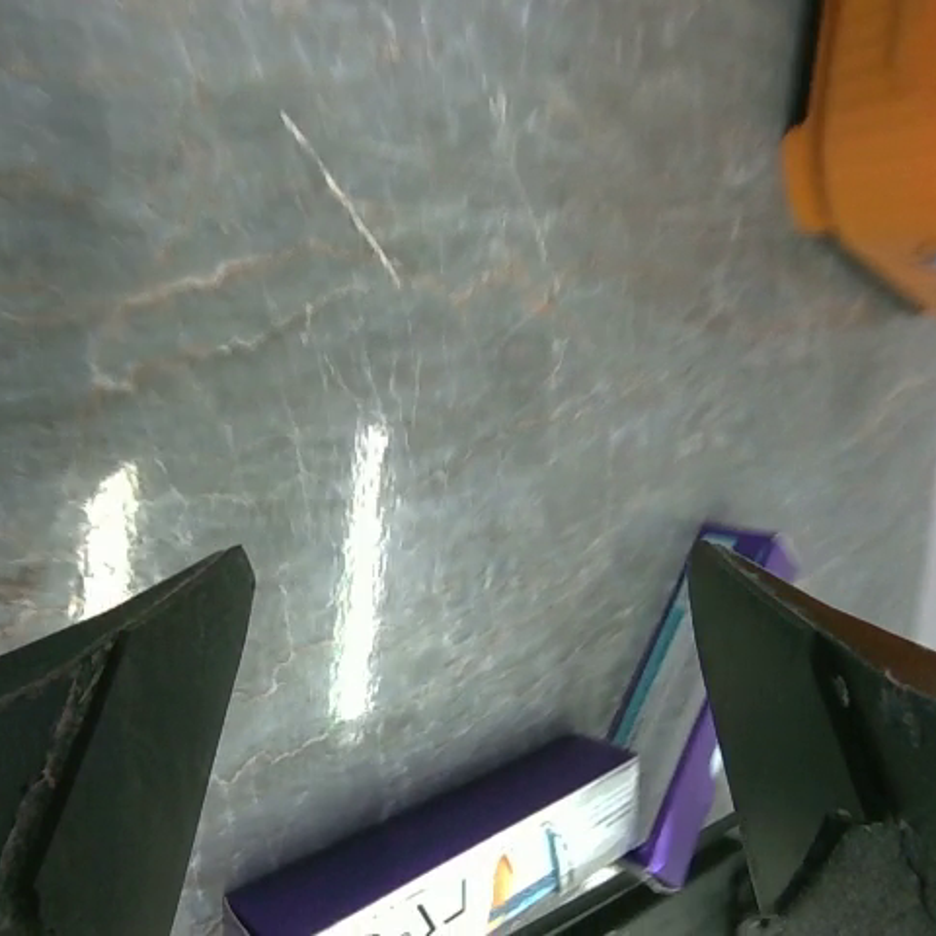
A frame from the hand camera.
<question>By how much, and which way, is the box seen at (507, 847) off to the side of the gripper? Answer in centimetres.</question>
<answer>right 1.4</answer>
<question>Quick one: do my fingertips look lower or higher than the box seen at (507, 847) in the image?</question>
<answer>higher</answer>
